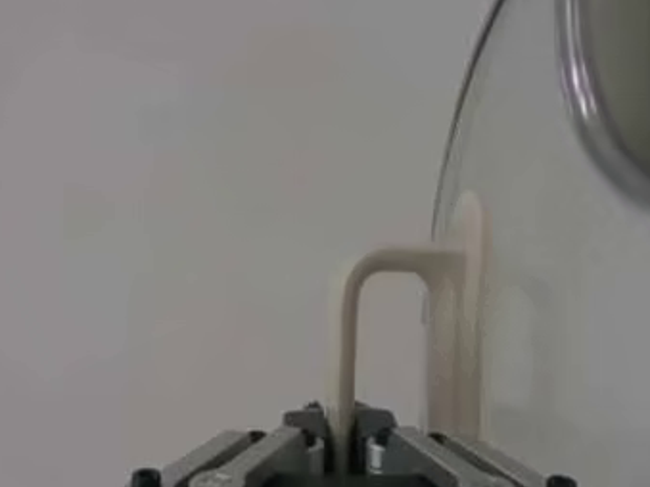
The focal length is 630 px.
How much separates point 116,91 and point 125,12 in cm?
6.7

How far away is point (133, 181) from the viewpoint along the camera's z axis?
0.555m

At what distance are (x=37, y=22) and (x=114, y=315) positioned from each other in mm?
263

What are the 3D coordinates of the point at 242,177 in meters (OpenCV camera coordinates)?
(-0.072, -0.057, 0.549)

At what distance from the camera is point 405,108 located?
537 millimetres

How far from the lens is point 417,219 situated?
542 mm

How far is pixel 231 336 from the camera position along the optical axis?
0.556 m

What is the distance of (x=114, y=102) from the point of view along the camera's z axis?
55.1cm

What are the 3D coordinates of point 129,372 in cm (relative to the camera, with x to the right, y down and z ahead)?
(-17.7, 11.7, 56.3)

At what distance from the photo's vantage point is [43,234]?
560 millimetres

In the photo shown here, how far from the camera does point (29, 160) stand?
555 mm

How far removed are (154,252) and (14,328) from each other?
0.491ft

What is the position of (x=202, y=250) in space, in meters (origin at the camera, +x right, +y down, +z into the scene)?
(-0.108, 0.006, 0.554)

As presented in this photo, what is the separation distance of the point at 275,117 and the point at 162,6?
0.448 feet

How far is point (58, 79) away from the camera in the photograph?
549mm

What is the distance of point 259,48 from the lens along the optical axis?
54.1 cm

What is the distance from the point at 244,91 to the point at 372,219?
0.156 metres

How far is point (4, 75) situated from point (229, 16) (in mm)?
204
